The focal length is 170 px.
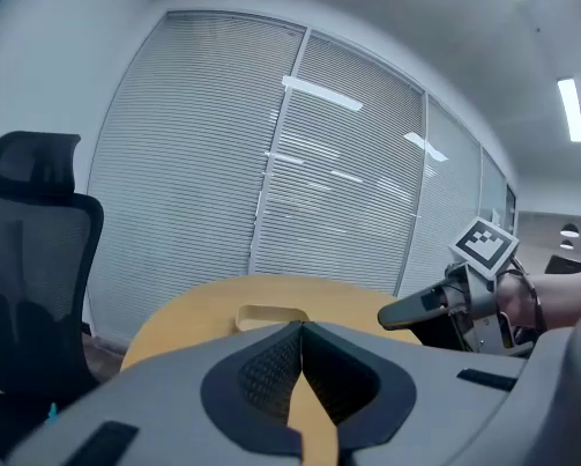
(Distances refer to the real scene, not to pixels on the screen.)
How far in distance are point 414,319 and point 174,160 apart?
1194 millimetres

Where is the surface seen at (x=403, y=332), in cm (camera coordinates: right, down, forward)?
(37.4, 33.1, 46.1)

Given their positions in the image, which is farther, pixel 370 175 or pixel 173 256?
pixel 370 175

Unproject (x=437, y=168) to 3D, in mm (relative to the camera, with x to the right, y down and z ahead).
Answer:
(1363, -630, 1277)

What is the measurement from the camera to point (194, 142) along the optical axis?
883mm

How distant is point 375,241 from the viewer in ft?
3.88

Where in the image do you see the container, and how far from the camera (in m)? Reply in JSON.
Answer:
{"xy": [272, 318], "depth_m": 0.455}

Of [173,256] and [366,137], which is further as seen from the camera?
[366,137]

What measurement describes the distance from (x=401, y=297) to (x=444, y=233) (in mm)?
798

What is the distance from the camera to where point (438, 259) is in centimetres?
137.1

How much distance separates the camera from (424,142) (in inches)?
47.85

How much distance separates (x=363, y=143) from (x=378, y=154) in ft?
0.47

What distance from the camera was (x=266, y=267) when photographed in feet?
3.38

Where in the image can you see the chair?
[31, 282]

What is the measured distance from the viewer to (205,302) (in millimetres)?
489

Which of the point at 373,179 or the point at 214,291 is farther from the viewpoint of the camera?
the point at 373,179

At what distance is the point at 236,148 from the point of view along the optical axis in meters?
0.94

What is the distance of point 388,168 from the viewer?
115.7 cm

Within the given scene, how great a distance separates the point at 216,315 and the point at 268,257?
60.1 cm
